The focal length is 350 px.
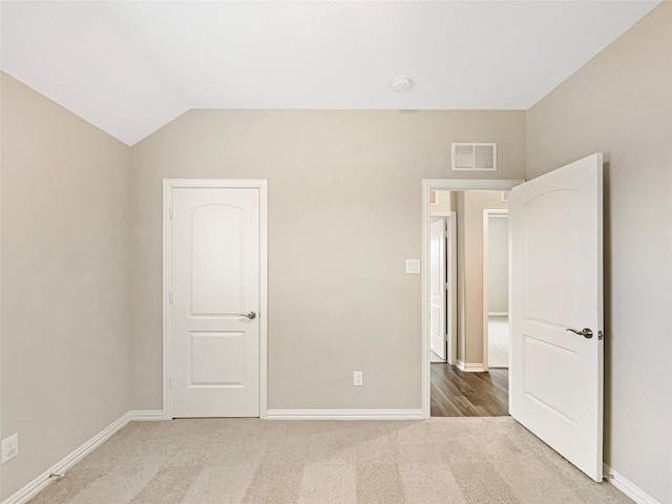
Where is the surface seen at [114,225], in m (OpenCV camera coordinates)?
(-1.80, -0.22, 2.87)

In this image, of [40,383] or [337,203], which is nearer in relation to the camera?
[40,383]

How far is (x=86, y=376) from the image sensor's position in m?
2.52

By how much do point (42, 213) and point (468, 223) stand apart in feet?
14.0

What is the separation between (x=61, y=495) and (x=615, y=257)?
11.8 ft

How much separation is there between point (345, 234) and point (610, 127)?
1.94 metres

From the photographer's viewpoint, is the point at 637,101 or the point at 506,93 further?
the point at 506,93

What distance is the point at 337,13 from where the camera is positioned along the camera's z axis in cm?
194

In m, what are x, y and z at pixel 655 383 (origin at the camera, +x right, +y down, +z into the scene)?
(1.70, 0.70, 1.87)

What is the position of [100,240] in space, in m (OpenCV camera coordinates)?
(-1.80, -0.08, 2.69)

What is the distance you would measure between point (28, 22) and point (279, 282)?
7.17ft

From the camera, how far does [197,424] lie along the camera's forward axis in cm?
292

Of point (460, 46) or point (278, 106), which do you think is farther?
point (278, 106)

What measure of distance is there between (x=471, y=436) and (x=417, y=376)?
588mm

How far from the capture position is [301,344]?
10.00 ft

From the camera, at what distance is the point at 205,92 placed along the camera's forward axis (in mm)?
2807

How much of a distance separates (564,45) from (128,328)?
3850 mm

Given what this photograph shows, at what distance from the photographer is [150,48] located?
2234 mm

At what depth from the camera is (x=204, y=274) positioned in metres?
3.05

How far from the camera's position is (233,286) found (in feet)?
10.0

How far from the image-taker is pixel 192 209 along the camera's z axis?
10.0ft
